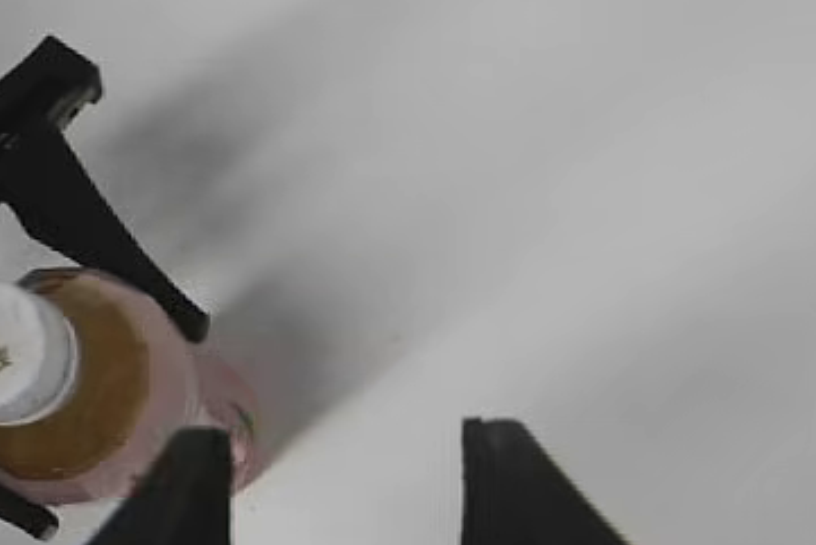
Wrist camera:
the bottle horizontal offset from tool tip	left by 5 cm
